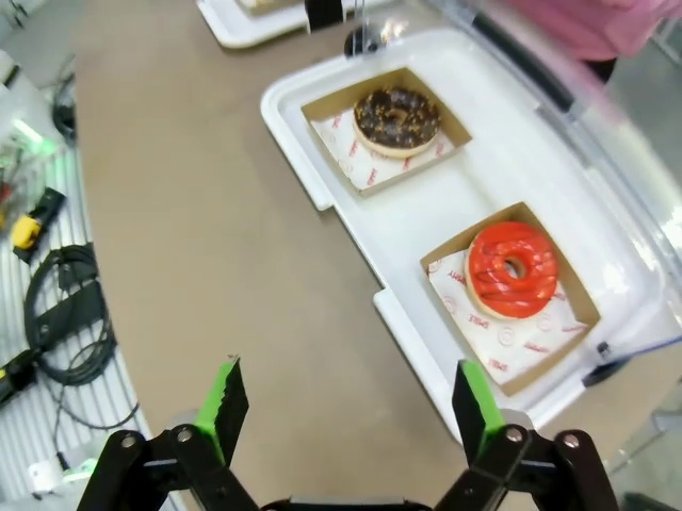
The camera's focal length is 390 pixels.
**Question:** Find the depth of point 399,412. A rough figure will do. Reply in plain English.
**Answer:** The camera is 33 cm from point 399,412.

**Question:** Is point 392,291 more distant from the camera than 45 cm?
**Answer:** no

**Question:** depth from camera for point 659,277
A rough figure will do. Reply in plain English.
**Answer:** Its depth is about 33 cm.

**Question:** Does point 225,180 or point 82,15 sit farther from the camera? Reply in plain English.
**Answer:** The farther one is point 82,15.

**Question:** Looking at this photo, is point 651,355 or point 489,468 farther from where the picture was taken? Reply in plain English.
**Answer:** Point 651,355, it's more distant.

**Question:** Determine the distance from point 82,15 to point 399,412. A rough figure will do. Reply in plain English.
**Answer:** ~98 cm

